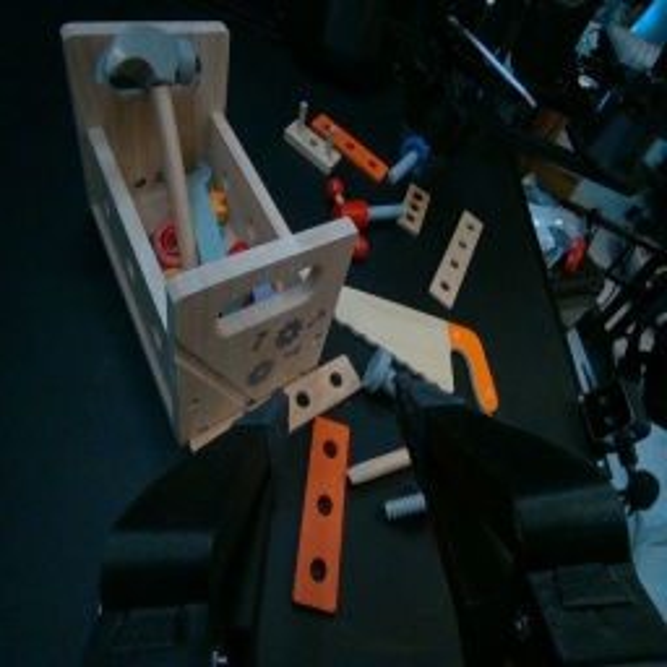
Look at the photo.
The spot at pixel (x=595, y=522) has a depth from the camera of 7 centimetres.
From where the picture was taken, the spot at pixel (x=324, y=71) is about 52 centimetres away.
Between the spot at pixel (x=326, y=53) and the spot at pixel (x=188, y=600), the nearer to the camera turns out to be the spot at pixel (x=188, y=600).
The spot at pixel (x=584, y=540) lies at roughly 7 centimetres from the camera.
